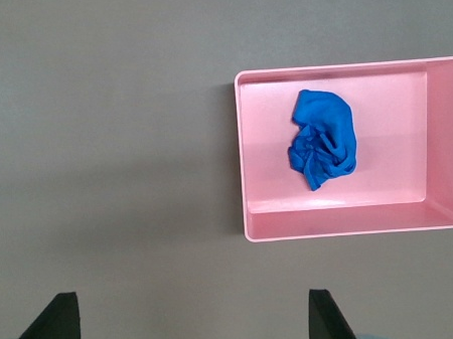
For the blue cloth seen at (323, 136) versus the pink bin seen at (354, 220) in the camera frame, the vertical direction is up.
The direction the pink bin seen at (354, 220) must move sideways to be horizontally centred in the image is left.
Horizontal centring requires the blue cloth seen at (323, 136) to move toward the left.
